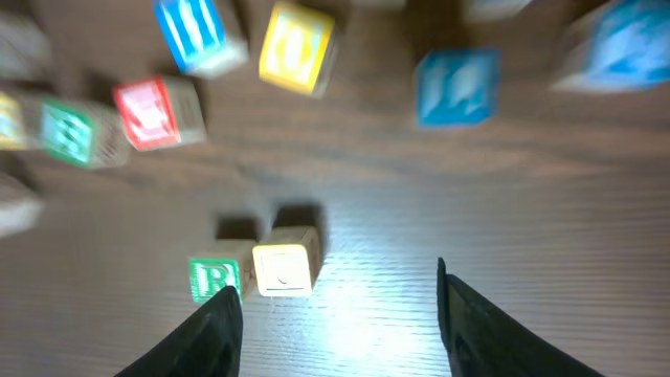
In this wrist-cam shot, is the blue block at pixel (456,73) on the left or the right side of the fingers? Right
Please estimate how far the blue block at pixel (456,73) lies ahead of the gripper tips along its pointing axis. About 8.7 cm
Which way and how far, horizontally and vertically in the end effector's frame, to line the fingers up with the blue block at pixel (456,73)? Right 5.6 cm; up 5.4 cm
